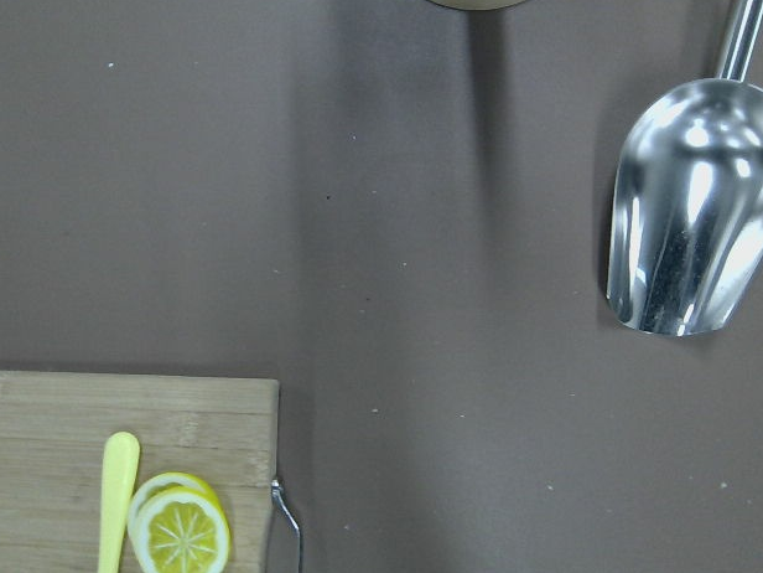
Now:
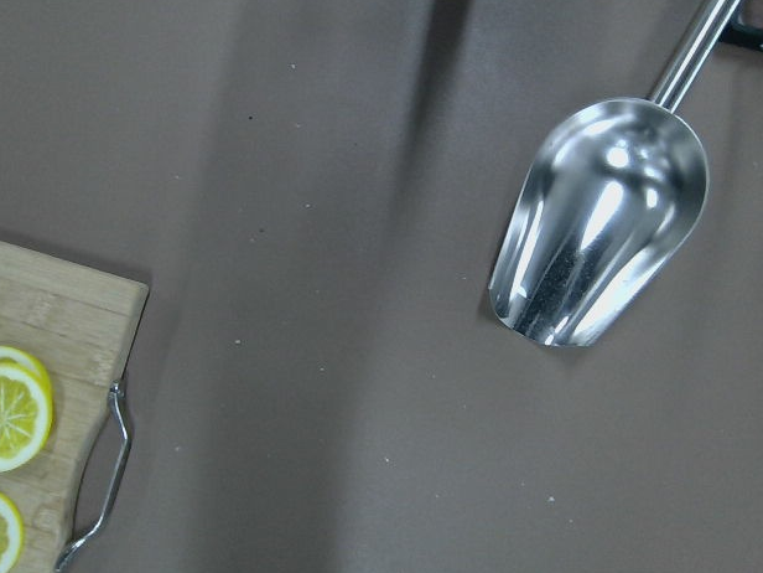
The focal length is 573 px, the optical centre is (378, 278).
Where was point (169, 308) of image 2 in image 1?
[301, 395]
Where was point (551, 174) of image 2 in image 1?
[638, 168]
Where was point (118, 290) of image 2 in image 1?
[254, 392]
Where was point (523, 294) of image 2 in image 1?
[640, 293]
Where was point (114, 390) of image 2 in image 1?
[275, 486]
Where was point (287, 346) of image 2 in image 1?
[423, 402]
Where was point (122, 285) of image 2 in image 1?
[256, 387]
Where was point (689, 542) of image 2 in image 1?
out of view
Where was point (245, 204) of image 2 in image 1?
[345, 278]
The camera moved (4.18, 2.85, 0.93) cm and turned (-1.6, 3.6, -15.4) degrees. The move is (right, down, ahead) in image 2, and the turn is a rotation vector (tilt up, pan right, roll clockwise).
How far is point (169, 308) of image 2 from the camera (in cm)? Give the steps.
In image 1: (301, 395)
Lens distortion: small
With the camera's turn undone = (301, 395) rotated by (1.6, -3.6, 15.4) degrees = (238, 350)
Disparity in x = 238 − 169 = 69 px
Pixels from centre = 238 − 378 = -140 px
Depth = (focal length × move right − pixels from centre × move ahead) ÷ disparity = (573 × 4.18 − (-140) × 0.93) ÷ 69 = (2395.14 − (-130.2)) ÷ 69 = 2525.34 ÷ 69 = 36.6 cm
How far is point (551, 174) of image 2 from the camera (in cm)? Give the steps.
In image 1: (638, 168)
Lens distortion: small
With the camera's turn undone = (638, 168) rotated by (1.6, -3.6, 15.4) degrees = (618, 221)
Disparity in x = 618 − 551 = 67 px
Pixels from centre = 618 − 378 = 240 px
Depth = (focal length × move right − pixels from centre × move ahead) ÷ disparity = (573 × 4.18 − 240 × 0.93) ÷ 67 = (2395.14 − 223.2) ÷ 67 = 2171.94 ÷ 67 = 32.4 cm
